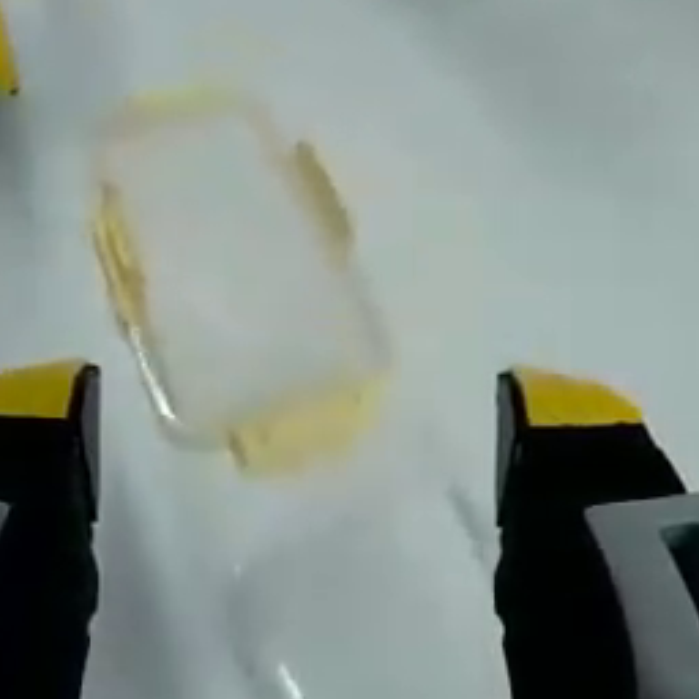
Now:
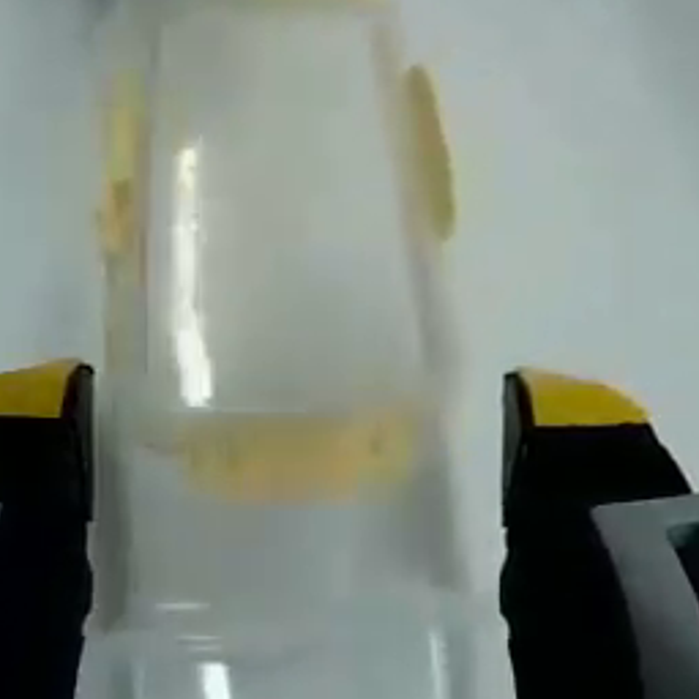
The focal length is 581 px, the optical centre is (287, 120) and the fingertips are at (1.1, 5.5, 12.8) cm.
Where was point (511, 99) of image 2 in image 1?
[374, 149]
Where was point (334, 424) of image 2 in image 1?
[325, 391]
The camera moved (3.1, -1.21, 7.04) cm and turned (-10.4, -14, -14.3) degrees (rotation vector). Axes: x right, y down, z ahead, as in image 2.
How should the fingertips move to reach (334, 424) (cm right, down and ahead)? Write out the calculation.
Same point in image 1: (325, 391)
Lens distortion: large, but it has little effect on this depth
With the camera's turn undone = (325, 391) rotated by (10.4, 14, 14.3) degrees = (410, 297)
Parallax in y = 297 - 424 = -127 px
Pixels from centre = 297 - 120 = 177 px
Depth = (focal length * move down - pixels from centre * move ahead) / parallax = (581 * (-1.21) - 177 * 7.04) / (-127) = (-703.01 - 1246.08) / (-127) = -1949.09 / (-127) = 15.3 cm
Right of the camera ≈ 1.4 cm
Down from the camera ≈ 8.9 cm
From the fingertips = (right, down, depth) - fingertips = (1.4, 8.9, 15.3) - (1.1, 5.5, 12.8) = (0.3, 3.4, 2.5) cm
Between the fingers? no
